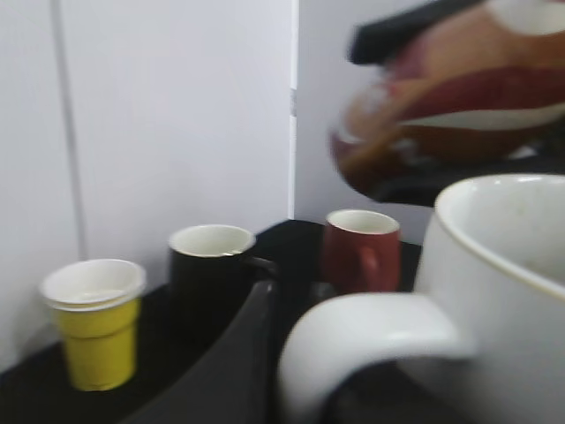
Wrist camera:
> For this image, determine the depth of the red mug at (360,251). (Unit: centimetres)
Estimated at 48.5 centimetres.
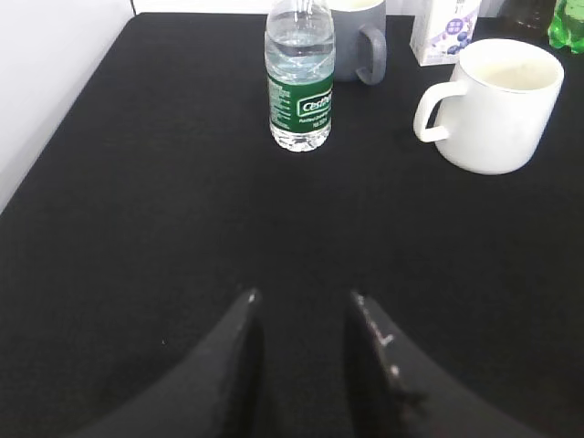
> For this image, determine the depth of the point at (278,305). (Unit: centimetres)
Estimated at 31.6 centimetres.
